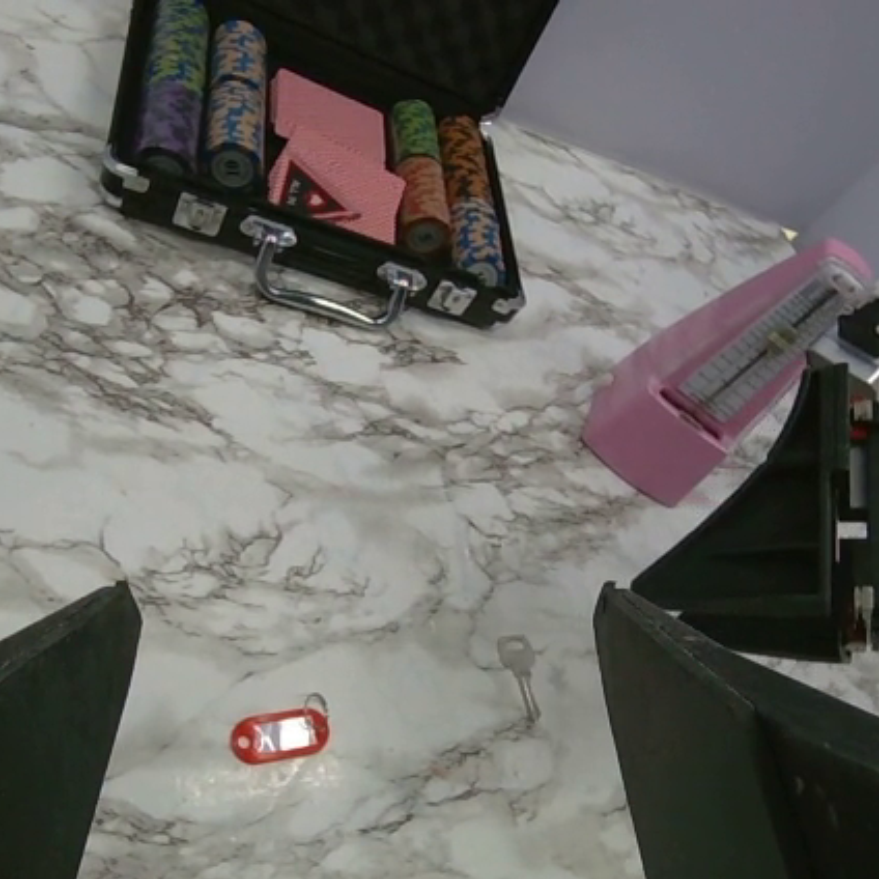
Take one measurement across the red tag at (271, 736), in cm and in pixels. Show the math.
Real span ≈ 4.9 cm
Opposite edges: (230, 744), (329, 727)
Span in the image = √((329 - 230)² + (744 - 727)²) = 100 px
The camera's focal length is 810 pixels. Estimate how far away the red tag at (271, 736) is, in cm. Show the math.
Depth = focal length · real span / span in the image = 810 · 4.9 / 100 = 39.7 cm
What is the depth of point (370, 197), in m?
0.580
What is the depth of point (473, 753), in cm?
43.7
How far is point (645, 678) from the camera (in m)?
0.123
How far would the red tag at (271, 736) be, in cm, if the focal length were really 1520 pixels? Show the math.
Depth = focal length · real span / span in the image = 1520 · 4.9 / 100 = 74.5 cm
